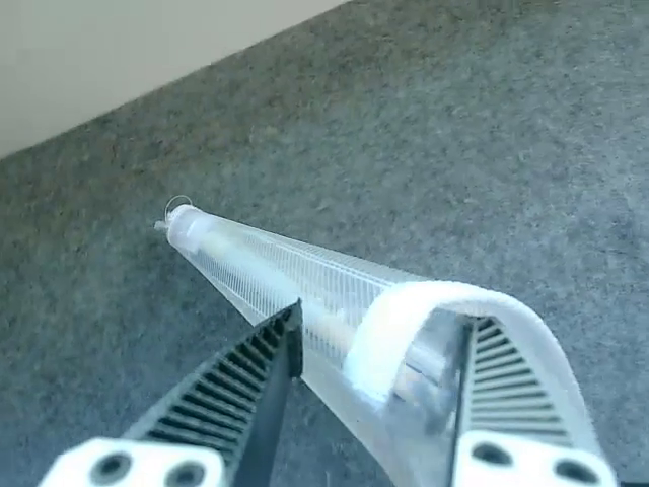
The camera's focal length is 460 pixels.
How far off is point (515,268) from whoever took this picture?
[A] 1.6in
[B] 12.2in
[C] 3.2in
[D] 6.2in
B
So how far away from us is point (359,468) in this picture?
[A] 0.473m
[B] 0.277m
B
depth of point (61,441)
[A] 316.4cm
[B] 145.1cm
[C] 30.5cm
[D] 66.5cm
C
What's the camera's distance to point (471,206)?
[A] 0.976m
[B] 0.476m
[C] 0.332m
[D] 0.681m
C
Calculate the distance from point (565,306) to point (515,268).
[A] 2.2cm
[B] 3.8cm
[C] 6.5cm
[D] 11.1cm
B
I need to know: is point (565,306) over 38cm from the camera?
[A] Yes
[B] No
B
